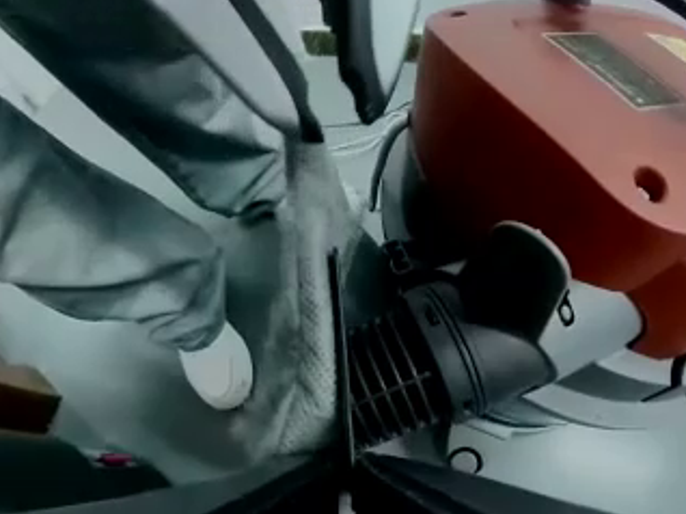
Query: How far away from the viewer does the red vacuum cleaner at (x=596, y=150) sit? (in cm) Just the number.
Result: 8.3
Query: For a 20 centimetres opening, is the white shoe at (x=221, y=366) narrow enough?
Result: Yes.
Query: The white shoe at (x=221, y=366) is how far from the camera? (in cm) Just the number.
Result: 52.9
